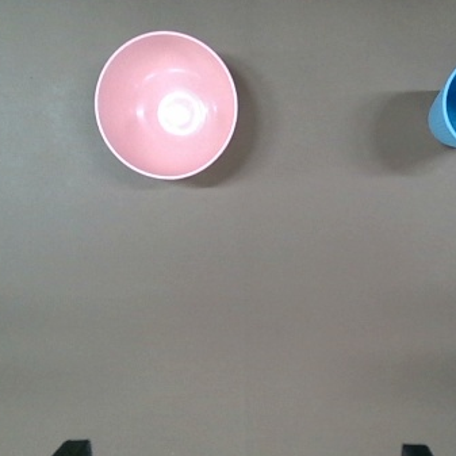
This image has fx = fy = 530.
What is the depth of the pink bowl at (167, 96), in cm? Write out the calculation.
Actual size ≈ 13.5 cm
Opposite edges: (114, 53), (218, 156)
Size in the image = √((218 − 114)² + (156 − 53)²) = 146 px
Depth = focal length × actual size ÷ size in the image = 530 × 13.5 ÷ 146 = 49.0 cm
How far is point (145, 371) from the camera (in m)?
0.584
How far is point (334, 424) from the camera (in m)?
0.586
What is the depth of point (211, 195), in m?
0.556
